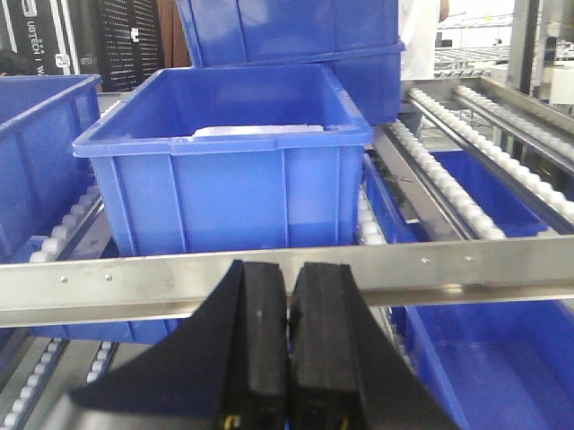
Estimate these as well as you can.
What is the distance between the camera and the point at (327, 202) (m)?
approximately 0.563 metres
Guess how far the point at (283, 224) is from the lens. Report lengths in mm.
approximately 573 millimetres
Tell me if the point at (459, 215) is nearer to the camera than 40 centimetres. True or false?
false
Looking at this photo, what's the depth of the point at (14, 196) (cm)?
approximately 62.4 centimetres
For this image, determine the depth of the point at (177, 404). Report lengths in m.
approximately 0.061 metres
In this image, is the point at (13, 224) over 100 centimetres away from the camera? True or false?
false
